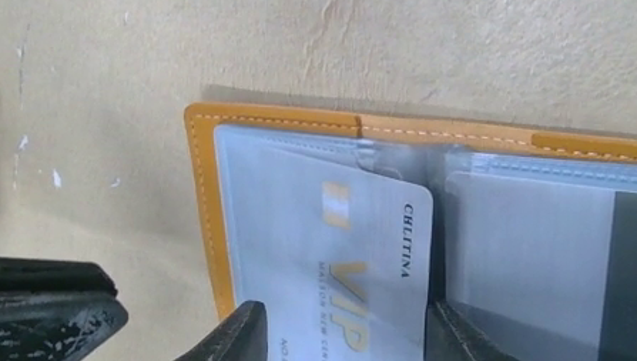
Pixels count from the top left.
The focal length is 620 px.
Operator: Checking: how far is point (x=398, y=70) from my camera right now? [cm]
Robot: 14.9 cm
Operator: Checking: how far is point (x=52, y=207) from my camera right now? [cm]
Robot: 25.6 cm
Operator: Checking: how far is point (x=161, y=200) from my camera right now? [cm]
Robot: 21.4 cm
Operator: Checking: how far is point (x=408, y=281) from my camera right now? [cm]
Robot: 15.0 cm
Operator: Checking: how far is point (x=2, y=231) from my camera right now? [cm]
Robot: 28.7 cm
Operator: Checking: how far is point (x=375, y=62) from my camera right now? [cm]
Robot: 15.2 cm
